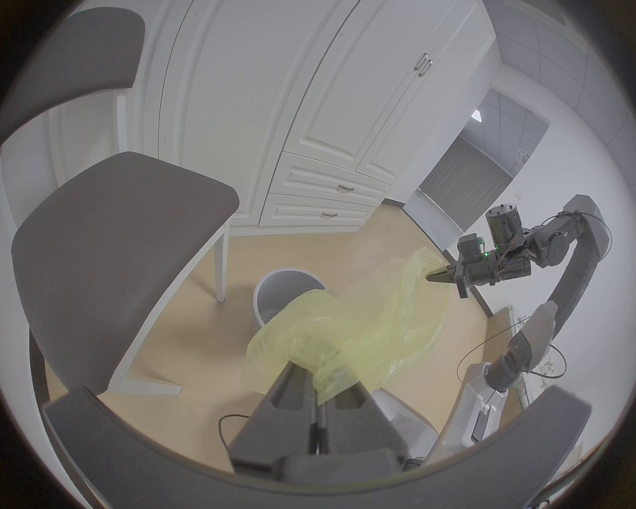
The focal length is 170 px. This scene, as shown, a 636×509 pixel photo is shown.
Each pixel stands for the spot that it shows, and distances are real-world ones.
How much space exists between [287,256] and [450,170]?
6498 millimetres

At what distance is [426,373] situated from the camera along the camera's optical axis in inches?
27.90

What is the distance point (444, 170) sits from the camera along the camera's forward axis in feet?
15.085

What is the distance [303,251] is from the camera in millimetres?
931

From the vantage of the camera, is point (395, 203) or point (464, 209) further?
point (464, 209)

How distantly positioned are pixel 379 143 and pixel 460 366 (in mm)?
1485

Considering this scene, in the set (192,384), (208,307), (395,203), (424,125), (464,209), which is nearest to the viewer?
(192,384)

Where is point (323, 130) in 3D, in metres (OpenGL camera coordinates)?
(0.021, 0.463, -0.548)

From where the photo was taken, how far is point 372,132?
2.087ft

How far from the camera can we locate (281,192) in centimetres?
69.7

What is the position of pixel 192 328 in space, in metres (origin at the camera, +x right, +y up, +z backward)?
(-0.407, -0.236, -0.457)

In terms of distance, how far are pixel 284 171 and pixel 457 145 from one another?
6.258 metres

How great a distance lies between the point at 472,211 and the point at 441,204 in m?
1.096

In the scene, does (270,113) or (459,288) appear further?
(270,113)

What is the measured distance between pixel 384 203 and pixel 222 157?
2214mm

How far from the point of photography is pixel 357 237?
128.6 cm

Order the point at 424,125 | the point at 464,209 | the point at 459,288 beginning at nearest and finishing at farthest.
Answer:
the point at 459,288
the point at 424,125
the point at 464,209

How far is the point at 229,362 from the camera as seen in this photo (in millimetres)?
447

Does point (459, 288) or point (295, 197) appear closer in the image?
point (459, 288)

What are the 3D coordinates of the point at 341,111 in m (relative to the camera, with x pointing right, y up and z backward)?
(0.086, 0.525, -0.506)

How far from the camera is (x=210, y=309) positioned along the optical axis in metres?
0.526

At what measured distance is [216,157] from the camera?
0.452 m

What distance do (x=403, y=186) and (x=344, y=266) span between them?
188.0 centimetres
